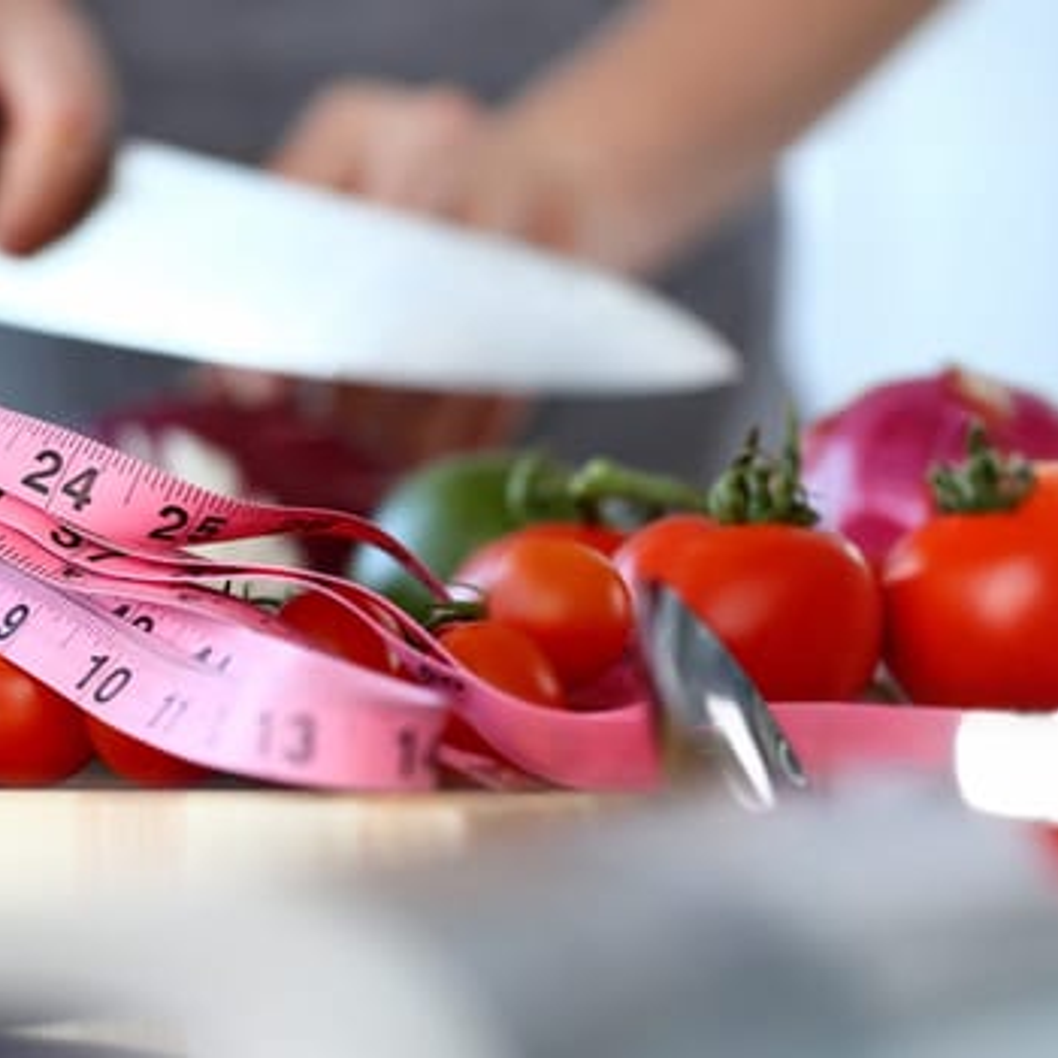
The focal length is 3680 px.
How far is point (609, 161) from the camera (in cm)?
136.4
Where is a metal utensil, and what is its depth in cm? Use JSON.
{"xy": [327, 288], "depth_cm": 106.1}
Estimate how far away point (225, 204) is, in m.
1.059
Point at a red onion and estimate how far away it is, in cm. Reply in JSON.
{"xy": [920, 439], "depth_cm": 85.7}
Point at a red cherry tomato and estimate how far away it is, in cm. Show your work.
Location: (772, 600)
Edges: (642, 530), (875, 657)
Size in pixels = √((875 - 642)² + (657 - 530)²) = 265 px
Physical size ≈ 5.4 cm
Distance = focal length × physical size / size in pixels = 3680 × 5.4 / 265 = 75.0 cm
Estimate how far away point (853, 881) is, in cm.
51.2
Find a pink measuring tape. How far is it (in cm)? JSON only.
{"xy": [219, 654], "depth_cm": 68.9}
